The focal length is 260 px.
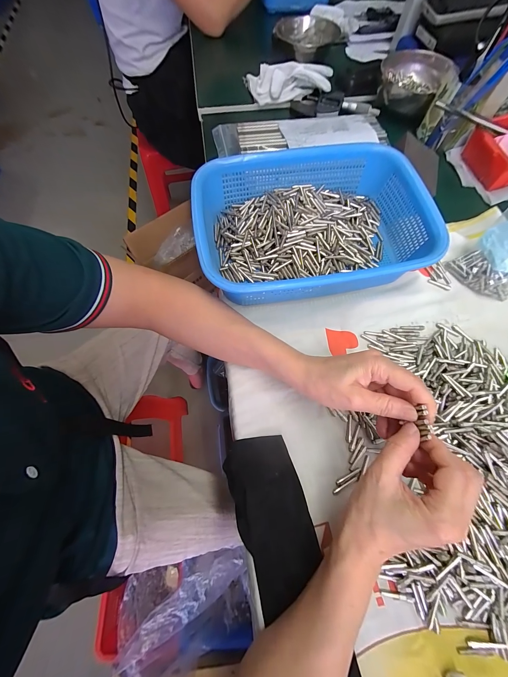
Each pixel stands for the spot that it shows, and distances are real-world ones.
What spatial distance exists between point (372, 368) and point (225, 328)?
0.147 m

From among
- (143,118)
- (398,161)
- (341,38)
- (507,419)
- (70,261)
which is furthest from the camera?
(143,118)

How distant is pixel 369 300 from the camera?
34.4 centimetres

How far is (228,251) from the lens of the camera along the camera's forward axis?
0.359m

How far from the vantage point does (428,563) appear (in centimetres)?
23.5

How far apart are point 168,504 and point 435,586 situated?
0.390 meters

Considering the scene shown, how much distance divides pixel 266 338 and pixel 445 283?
27.5 cm

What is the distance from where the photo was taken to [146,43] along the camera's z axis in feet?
2.158

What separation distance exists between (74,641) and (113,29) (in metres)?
1.219

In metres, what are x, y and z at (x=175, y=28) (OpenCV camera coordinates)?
(-0.199, -0.785, 0.651)

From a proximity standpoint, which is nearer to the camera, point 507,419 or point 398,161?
point 507,419

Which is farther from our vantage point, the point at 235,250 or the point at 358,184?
the point at 358,184

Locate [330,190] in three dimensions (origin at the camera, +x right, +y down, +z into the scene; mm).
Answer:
(117, -226, 394)

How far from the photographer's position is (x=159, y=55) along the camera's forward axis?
0.691 meters

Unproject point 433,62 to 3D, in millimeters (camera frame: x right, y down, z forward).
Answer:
(314, -482, 449)

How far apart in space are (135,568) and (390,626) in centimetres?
37.8

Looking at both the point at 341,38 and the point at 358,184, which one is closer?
the point at 358,184

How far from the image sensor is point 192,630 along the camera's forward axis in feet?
2.130

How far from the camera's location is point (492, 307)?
34.3cm

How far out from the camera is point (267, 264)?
0.352m

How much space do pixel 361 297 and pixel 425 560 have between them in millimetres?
282

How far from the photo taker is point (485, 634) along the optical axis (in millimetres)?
222

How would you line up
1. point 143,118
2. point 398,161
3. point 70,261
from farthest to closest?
point 143,118
point 398,161
point 70,261
